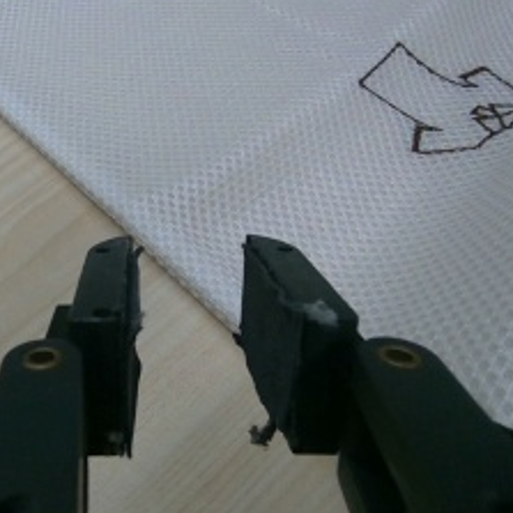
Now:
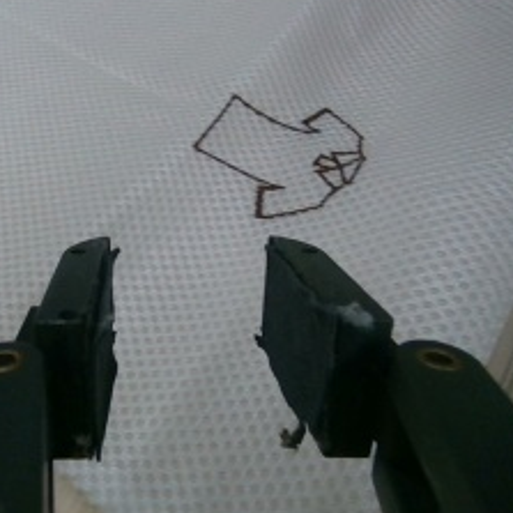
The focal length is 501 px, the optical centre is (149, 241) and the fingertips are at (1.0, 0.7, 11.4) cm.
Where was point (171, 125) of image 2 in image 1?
[337, 61]
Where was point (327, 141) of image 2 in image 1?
[485, 95]
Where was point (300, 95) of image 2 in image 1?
[460, 52]
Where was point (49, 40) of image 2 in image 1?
out of view
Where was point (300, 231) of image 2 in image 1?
[458, 165]
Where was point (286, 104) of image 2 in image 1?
[446, 58]
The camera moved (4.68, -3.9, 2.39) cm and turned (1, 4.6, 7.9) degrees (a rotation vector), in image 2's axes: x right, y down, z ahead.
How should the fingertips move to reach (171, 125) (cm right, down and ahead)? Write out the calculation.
Same point in image 1: (337, 61)
Lens distortion: small
Corrected for the turn = (337, 61) rotated by (-1, -4.6, -7.9) degrees = (267, 54)
Shift in x = 267 - 171 = 96 px
Pixels from centre = 267 - 149 = 118 px
Depth = (focal length · move right - pixels from centre · move ahead) / shift = (501 · 4.68 - 118 · 2.39) / 96 = (2344.68 - 282.02) / 96 = 2062.66 / 96 = 21.5 cm
Right of the camera = (x - centre x) · depth / focal length = (171 - 149) · 21.5 / 501 = 0.9 cm
Down from the camera = (y - centre y) · depth / focal length = (125 - 241) · 21.5 / 501 = -5.0 cm
Offset = (right, down, depth) - fingertips = (0.9, -5.0, 21.5) - (1.0, 0.7, 11.4) = (-0.1, -5.7, 10.1) cm
Is that point where the fingertips would close? no
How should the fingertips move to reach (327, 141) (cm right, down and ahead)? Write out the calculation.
Same point in image 1: (485, 95)
Lens distortion: small
Corrected for the turn = (485, 95) rotated by (-1, -4.6, -7.9) degrees = (407, 71)
Shift in x = 407 - 327 = 80 px
Pixels from centre = 407 - 149 = 258 px
Depth = (focal length · move right - pixels from centre · move ahead) / shift = (501 · 4.68 - 258 · 2.39) / 80 = (2344.68 - 616.62) / 80 = 1728.06 / 80 = 21.6 cm
Right of the camera = (x - centre x) · depth / focal length = (327 - 149) · 21.6 / 501 = 7.7 cm
Down from the camera = (y - centre y) · depth / focal length = (141 - 241) · 21.6 / 501 = -4.3 cm
Offset = (right, down, depth) - fingertips = (7.7, -4.3, 21.6) - (1.0, 0.7, 11.4) = (6.7, -5.0, 10.2) cm
Is that point where the fingertips would close? no
